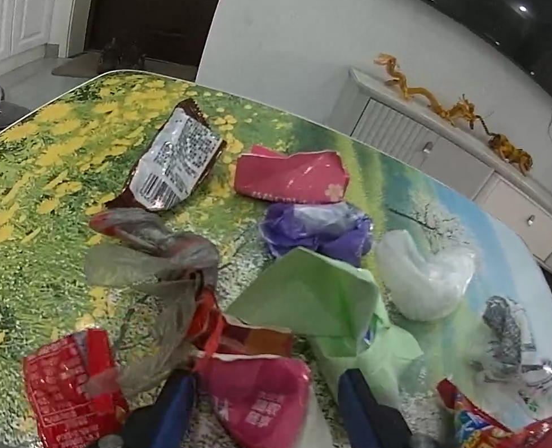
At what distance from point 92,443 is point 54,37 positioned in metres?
2.376

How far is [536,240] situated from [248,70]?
4.921ft

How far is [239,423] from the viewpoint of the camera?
3.97 inches

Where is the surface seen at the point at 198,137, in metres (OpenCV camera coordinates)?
(-0.048, -0.056, 0.213)

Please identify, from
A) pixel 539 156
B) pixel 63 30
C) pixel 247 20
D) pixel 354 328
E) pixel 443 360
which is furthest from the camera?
pixel 63 30

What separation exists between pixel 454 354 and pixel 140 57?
1870 millimetres

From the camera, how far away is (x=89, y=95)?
11.47 inches

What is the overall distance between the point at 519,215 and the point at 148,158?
1556 mm

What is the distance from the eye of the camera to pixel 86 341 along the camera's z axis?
10.2 centimetres

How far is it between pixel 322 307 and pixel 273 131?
0.792 feet

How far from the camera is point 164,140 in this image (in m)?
0.192

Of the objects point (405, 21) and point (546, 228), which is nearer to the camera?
point (405, 21)

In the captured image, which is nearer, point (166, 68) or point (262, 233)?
point (262, 233)

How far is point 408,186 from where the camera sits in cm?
34.8

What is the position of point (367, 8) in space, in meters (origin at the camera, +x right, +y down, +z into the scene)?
(0.354, -0.865, 1.135)

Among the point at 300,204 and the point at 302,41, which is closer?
the point at 300,204

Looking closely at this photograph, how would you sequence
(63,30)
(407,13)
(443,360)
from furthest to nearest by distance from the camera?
(63,30) > (407,13) > (443,360)

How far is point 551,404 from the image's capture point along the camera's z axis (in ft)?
0.445

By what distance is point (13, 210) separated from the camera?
15.8cm

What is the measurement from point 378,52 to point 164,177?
4.378 feet

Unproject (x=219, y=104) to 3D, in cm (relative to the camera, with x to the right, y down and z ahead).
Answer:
(-5.8, -12.7, 34.6)

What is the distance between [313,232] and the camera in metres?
0.194

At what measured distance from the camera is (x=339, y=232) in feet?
0.638
